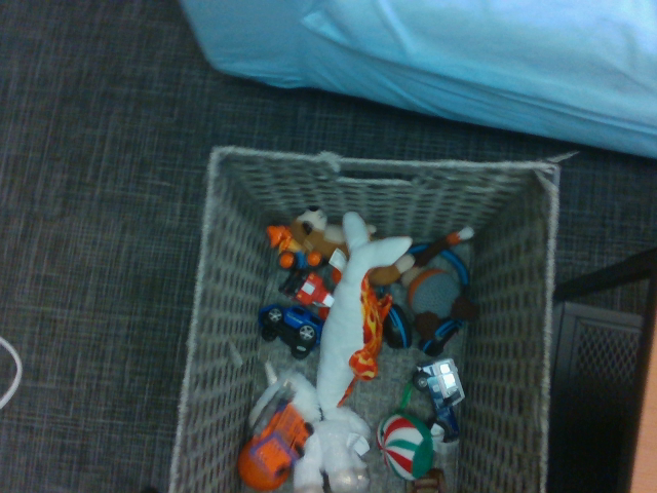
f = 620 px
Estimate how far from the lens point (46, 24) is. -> 107.8cm
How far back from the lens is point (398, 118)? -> 101.2cm
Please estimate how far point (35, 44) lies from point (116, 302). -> 46.9cm
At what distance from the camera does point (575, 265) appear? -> 96.5cm
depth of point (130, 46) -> 106.3cm
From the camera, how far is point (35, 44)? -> 107.4cm
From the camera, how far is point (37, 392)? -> 99.0cm
